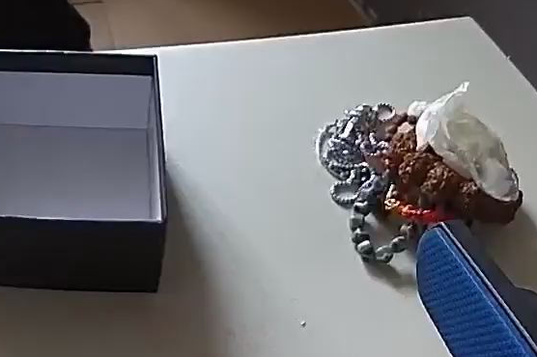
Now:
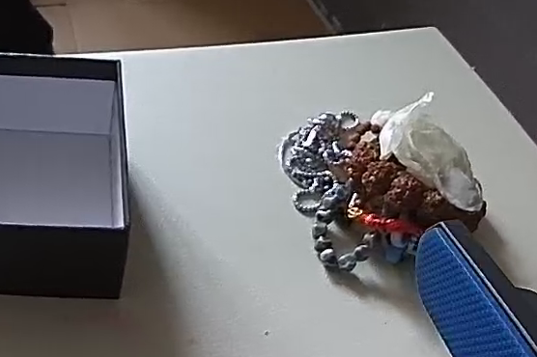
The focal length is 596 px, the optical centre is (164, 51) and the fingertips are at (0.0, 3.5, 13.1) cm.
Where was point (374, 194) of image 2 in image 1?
[410, 185]
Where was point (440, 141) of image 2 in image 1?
[476, 131]
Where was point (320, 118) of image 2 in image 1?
[356, 110]
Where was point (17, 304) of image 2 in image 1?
[54, 298]
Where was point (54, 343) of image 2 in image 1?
[91, 336]
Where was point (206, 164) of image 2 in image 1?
[243, 157]
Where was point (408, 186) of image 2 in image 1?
[444, 177]
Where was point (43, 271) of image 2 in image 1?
[82, 265]
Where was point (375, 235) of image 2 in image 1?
[412, 227]
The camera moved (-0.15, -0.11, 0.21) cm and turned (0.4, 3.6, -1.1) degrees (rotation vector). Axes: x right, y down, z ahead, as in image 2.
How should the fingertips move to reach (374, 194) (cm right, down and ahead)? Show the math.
In image 1: (410, 185)
Lens distortion: too large to triangulate
Depth ≈ 29.8 cm
Right of the camera ≈ 11.2 cm
Down from the camera ≈ 7.6 cm
From the fingertips = (right, down, depth) - fingertips = (11.2, 7.6, 29.8) - (0.0, 3.5, 13.1) = (11.2, 4.1, 16.7) cm
Would closing now pinch that exact spot? no
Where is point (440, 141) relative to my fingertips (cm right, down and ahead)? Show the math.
In image 1: (476, 131)
Lens distortion: too large to triangulate
Depth ≈ 32.2 cm
Right of the camera ≈ 16.3 cm
Down from the camera ≈ 5.3 cm
From the fingertips = (right, down, depth) - fingertips = (16.3, 5.3, 32.2) - (0.0, 3.5, 13.1) = (16.3, 1.8, 19.1) cm
Would closing now pinch that exact spot? no
